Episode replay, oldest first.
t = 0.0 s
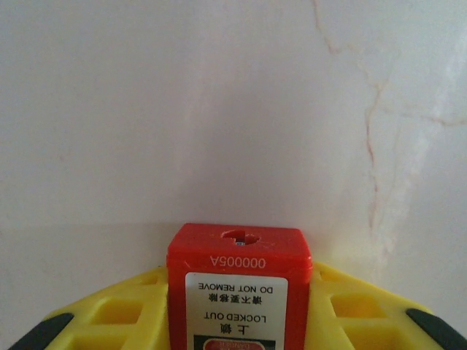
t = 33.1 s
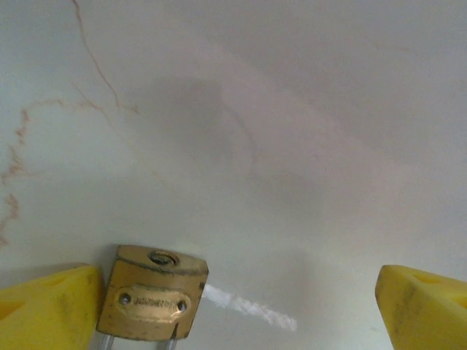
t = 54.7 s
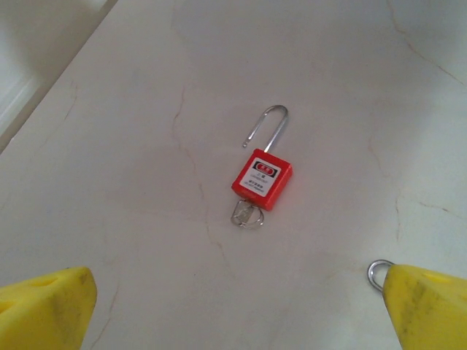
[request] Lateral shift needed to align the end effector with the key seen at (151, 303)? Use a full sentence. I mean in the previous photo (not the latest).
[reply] The lateral offset of the key seen at (151, 303) from the gripper fingertips is 0.025 m left.
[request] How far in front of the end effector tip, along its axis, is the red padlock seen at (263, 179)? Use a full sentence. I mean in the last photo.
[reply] Looking down the gripper's axis, the fingertips are behind the red padlock seen at (263, 179) by 0.160 m.
